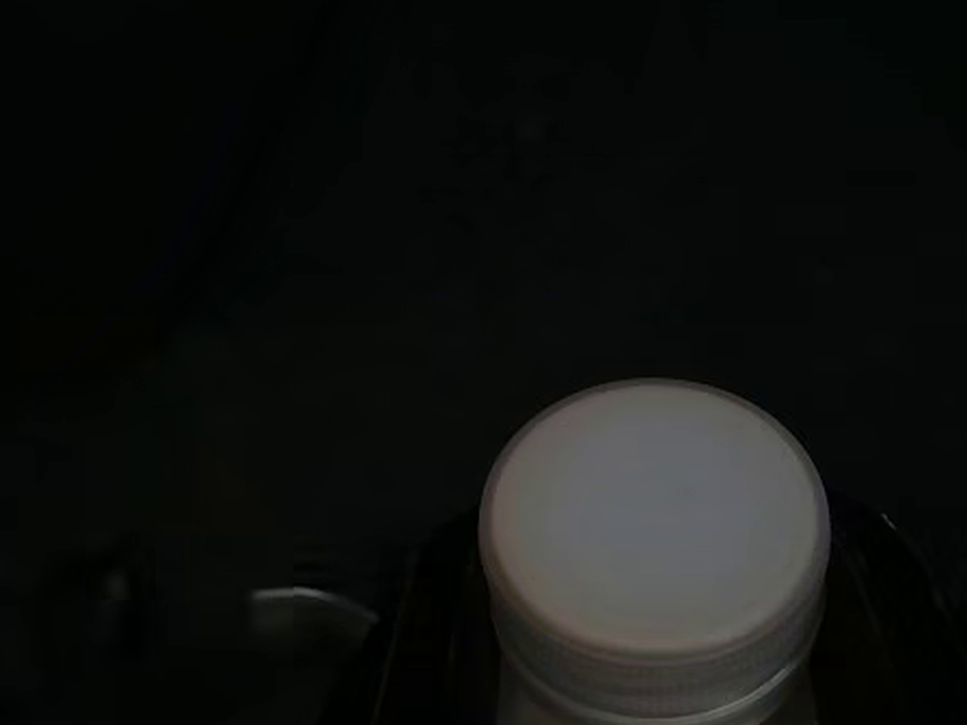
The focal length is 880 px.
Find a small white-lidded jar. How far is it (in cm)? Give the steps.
Position in the image: (652, 518)
Opposite edges: (495, 627), (816, 627)
Span in the image = 816 − 495 = 321 px
Physical span ≈ 2.8 cm
Distance = focal length × physical span ÷ span in the image = 880 × 2.8 ÷ 321 = 7.7 cm
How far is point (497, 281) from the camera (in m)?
0.61
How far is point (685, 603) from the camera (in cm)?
7.4
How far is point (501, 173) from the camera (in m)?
0.62
